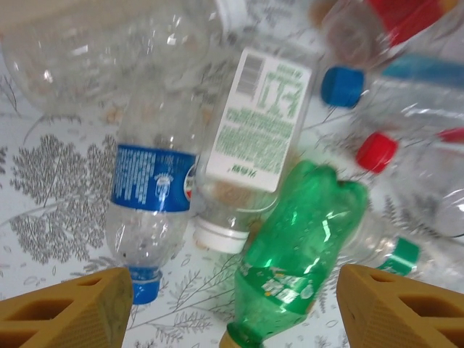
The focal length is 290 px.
**Question:** Under 0.23 m from my fingertips to the blue-label bottle @ x=151, y=196? Write 1 for yes and 0 for no.
**Answer:** 1

**Question:** Robot, is the white-label bottle @ x=254, y=138 under 0.2 m from your finger tips? Write 1 for yes and 0 for no.
**Answer:** 1

**Question:** How far does the arm still need to advance before the fingertips are even with the green bottle @ x=301, y=254, in metres? No need to be exact. Tell me briefly.
**Answer:** Still 0.08 m.

